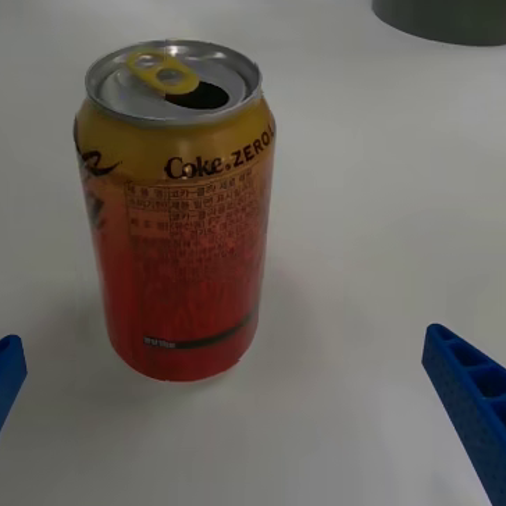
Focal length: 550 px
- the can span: 131 millimetres
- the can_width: 62 millimetres
